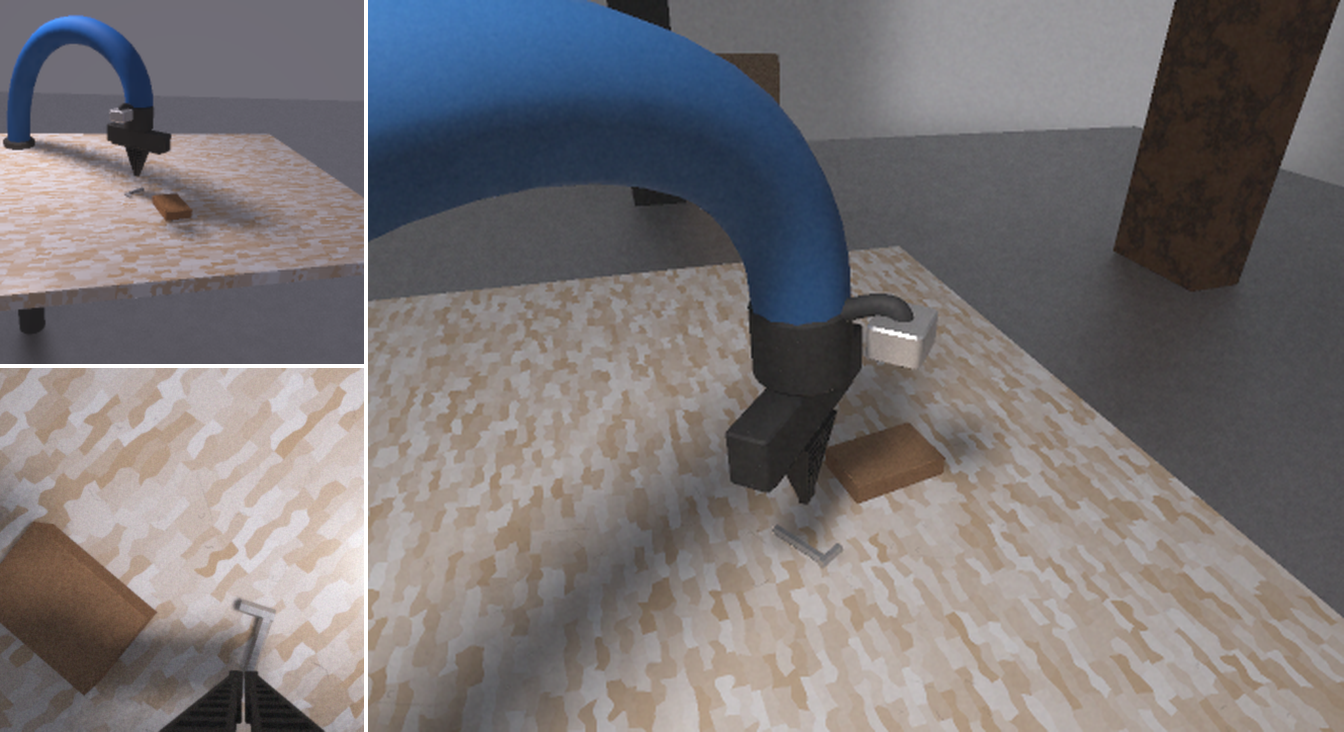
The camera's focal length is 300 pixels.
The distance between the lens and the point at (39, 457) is 221 millimetres.
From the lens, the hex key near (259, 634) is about 181 millimetres away.
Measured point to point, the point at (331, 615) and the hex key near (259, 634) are 49 millimetres apart.
